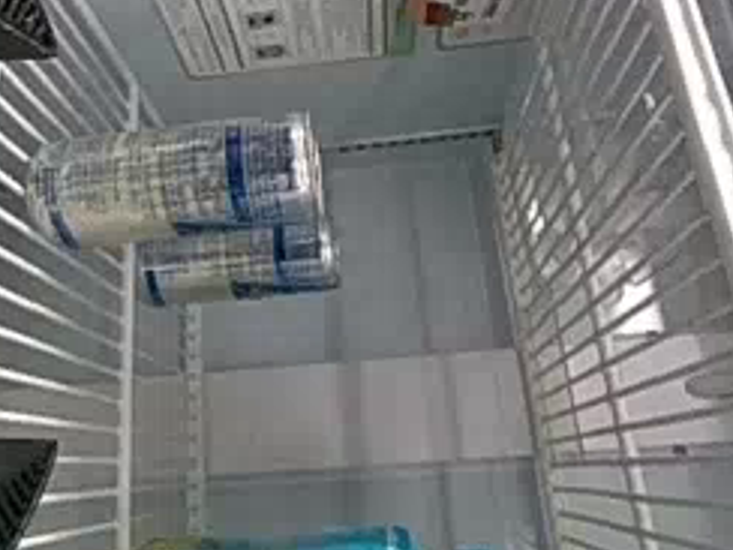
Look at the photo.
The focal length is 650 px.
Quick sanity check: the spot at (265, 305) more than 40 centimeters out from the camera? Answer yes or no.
yes
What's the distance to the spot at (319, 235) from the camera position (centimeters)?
41.2 centimeters
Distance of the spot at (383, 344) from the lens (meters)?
0.578 meters
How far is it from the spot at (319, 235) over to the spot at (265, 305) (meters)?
0.195 meters
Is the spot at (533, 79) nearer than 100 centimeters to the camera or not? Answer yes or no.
yes
